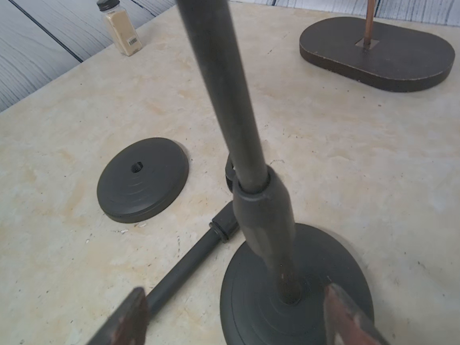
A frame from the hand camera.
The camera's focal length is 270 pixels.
Ignoring sideways offset, the loose rod at [189, 265] is ahead of the fingertips along the gripper's axis by 10.1 cm.
The black pole at [214, 48] sits 7.7 cm from the gripper's fingertips.
Relative to the jaws, the side-to-side position of the loose rod at [189, 265] is 4.3 cm left.
